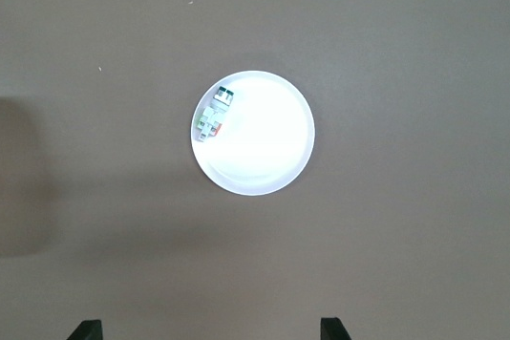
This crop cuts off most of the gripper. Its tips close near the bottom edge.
Only counting the approach direction, the pink plate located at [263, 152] is forward of the fingertip plane by 41.7 centimetres.
The sideways correction needed to align the end effector with the pink plate is 5.6 centimetres right.
In this camera frame, the fingers aim at the pink plate once they move up.
